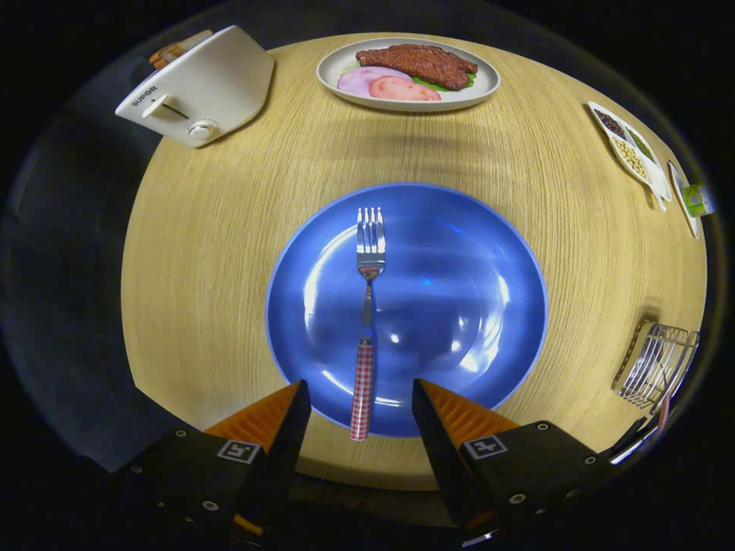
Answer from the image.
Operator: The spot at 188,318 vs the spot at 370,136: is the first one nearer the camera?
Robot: nope
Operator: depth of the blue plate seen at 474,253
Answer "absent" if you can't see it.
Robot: Close to 0.173 m.
